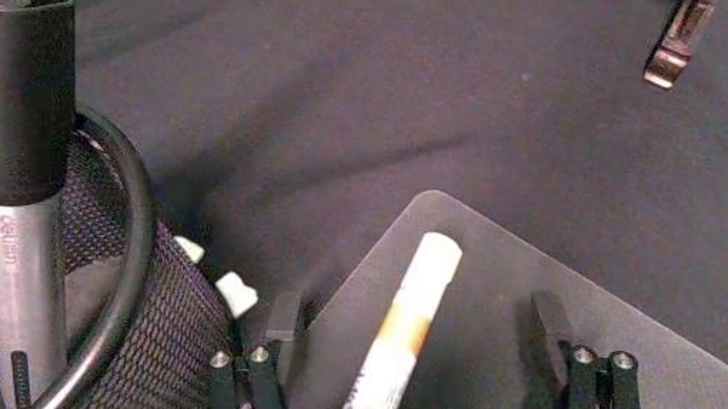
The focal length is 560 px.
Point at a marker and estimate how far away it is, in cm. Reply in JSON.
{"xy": [397, 331], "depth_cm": 18.6}
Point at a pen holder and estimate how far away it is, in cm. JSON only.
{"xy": [127, 261], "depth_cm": 10.9}
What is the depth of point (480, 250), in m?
0.21
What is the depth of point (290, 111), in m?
0.25
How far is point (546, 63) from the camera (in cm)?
27.3
